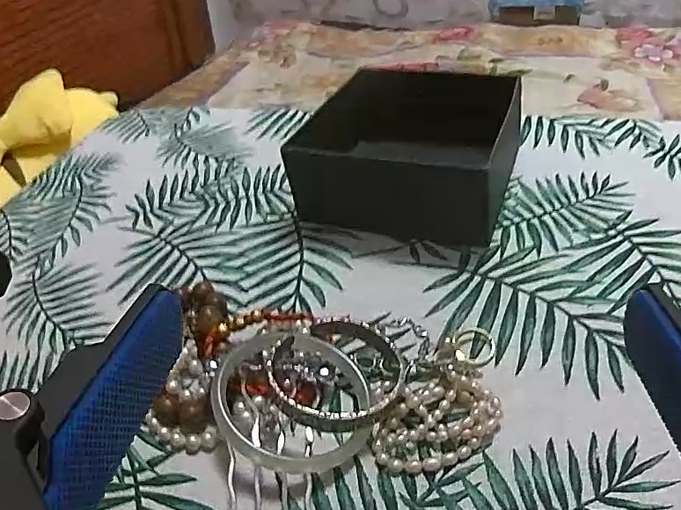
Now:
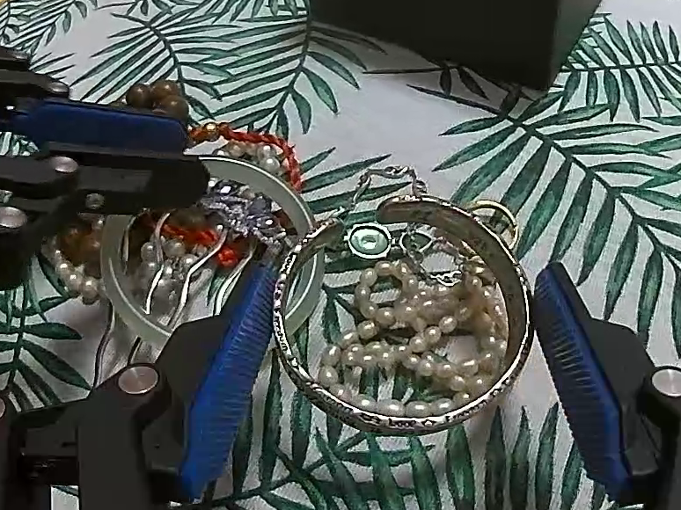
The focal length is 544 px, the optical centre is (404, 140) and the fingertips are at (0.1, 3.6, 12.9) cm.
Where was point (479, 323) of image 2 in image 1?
[463, 398]
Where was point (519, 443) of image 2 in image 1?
[534, 466]
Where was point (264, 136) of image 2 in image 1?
[294, 315]
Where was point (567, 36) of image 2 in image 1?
[495, 204]
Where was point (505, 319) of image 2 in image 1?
[481, 392]
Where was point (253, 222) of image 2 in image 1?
[315, 373]
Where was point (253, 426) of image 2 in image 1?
[355, 503]
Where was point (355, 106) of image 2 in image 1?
[354, 283]
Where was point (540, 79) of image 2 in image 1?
[482, 239]
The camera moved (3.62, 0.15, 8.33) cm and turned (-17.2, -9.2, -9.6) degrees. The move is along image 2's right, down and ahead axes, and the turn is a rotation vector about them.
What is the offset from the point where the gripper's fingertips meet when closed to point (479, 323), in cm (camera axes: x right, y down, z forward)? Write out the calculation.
Same point in image 1: (463, 398)
Lens distortion: too large to triangulate
Depth ≈ 14.7 cm
Right of the camera ≈ 2.1 cm
Down from the camera ≈ 5.2 cm
Offset = (right, down, depth) − fingertips = (2.1, 5.2, 14.7) − (0.1, 3.6, 12.9) = (2.0, 1.6, 1.8) cm
Is that point where the fingertips would close? no
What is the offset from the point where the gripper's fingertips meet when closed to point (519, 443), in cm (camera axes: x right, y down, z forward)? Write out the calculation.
Same point in image 1: (534, 466)
Lens distortion: too large to triangulate
Depth ≈ 12.7 cm
Right of the camera ≈ 3.1 cm
Down from the camera ≈ 8.1 cm
Offset = (right, down, depth) − fingertips = (3.1, 8.1, 12.7) − (0.1, 3.6, 12.9) = (3.0, 4.5, -0.2) cm
Is that point where the fingertips would close? no
